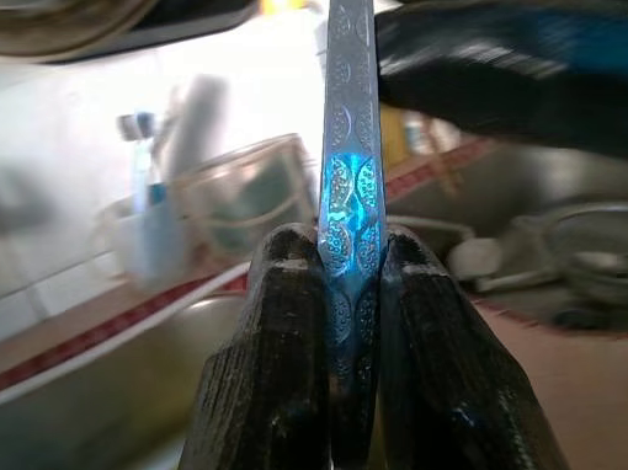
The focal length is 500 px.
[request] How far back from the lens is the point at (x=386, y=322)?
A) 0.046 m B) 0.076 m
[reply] B
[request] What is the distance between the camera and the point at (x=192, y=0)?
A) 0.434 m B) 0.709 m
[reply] A
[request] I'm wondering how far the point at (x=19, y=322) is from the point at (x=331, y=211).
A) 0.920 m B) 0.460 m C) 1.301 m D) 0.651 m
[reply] B
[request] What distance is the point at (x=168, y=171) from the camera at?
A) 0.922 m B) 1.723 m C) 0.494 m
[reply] C
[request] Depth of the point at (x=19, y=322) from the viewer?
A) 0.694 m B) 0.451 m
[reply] B
